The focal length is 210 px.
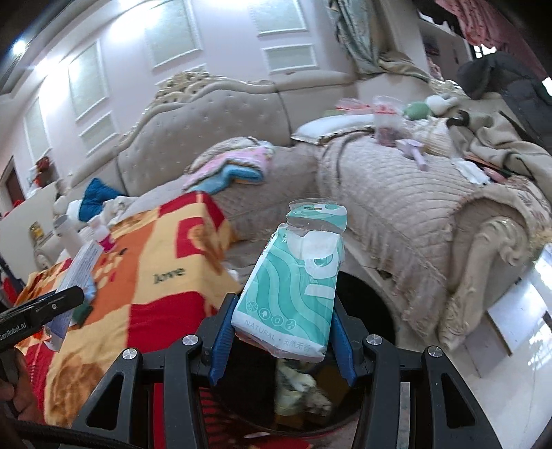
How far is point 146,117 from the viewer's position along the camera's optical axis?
51.15 inches

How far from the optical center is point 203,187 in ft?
3.36

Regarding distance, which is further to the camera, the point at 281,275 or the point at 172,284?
the point at 172,284

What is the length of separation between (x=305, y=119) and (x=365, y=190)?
1.15 m

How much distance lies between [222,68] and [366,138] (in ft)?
4.50

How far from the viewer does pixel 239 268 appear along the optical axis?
3.443 feet

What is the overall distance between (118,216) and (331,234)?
156.3 centimetres

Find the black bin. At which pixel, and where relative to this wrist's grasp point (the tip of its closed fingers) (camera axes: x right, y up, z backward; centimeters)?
(366, 311), offset (10.2, -4.0, -9.5)

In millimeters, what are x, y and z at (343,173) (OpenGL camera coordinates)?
(310, 337, -924)

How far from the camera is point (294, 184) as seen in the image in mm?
1118

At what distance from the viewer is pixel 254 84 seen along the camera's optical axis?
1.41m

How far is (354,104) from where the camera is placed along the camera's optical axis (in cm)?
125.6

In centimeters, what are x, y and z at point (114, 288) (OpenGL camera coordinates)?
(-30.0, -8.0, -30.3)

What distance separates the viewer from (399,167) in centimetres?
62.0

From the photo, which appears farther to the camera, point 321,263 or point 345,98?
point 345,98

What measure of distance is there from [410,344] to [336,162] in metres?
0.87

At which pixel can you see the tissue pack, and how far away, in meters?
(293,294), 0.103 meters

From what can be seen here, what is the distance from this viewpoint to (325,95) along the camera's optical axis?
146.7 cm
